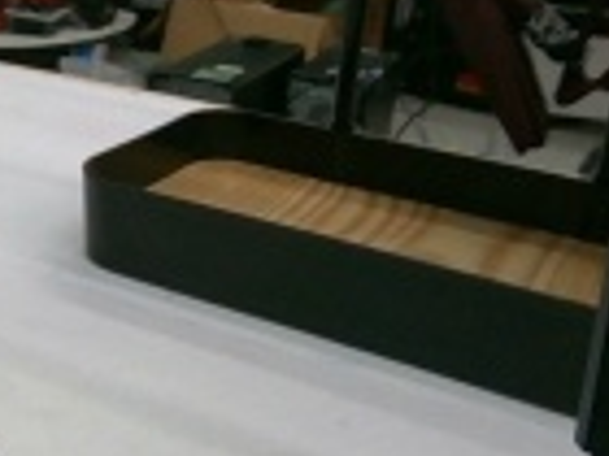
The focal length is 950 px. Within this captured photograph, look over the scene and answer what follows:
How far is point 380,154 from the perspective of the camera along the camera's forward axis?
1.160 feet

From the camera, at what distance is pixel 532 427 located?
0.804ft

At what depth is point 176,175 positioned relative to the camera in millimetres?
353

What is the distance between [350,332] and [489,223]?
0.301 feet

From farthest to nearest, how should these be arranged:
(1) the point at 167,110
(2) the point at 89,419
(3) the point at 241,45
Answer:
(3) the point at 241,45, (1) the point at 167,110, (2) the point at 89,419

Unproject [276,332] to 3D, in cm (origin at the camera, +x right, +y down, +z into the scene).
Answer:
(-0.9, 3.0, 27.2)

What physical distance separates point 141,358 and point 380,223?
112 millimetres

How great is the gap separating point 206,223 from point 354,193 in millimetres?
93

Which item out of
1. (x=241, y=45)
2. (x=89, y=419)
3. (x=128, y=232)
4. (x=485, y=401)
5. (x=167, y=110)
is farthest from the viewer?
(x=241, y=45)

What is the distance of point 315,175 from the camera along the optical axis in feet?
1.191

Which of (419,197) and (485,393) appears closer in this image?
(485,393)

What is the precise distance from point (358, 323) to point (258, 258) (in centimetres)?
3.3

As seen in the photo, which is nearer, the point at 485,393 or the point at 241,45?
the point at 485,393

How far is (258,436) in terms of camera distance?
0.736ft

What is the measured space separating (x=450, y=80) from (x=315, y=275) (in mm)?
2785

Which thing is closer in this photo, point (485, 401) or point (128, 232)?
point (485, 401)

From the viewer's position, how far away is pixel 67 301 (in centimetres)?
27.3

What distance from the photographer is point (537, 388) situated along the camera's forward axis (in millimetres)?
253

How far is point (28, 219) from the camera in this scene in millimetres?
326

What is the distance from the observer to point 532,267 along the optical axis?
313 mm

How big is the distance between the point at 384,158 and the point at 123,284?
0.373ft

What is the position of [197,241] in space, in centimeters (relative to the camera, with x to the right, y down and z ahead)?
(-3.2, 0.4, 27.8)

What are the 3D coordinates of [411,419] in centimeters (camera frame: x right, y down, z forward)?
(2.5, 4.7, 24.1)
